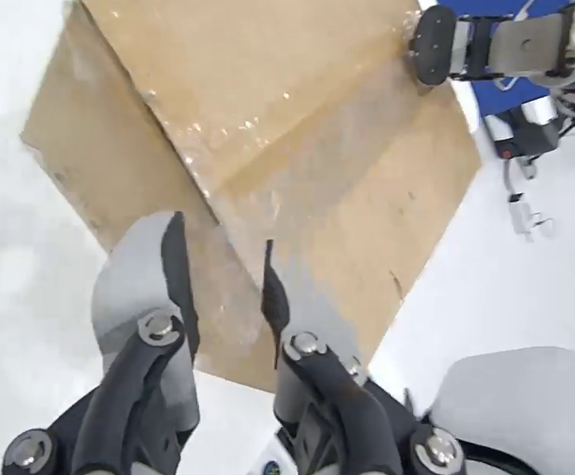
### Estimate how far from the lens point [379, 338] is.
25.3 centimeters

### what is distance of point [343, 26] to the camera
27.3 centimeters

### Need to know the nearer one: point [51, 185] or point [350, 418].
point [350, 418]

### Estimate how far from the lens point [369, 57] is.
29.2 centimeters

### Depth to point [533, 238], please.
315.5 centimeters

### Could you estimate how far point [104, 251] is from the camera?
29.1 centimeters

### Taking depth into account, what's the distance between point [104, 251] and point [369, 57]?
25.1 centimeters

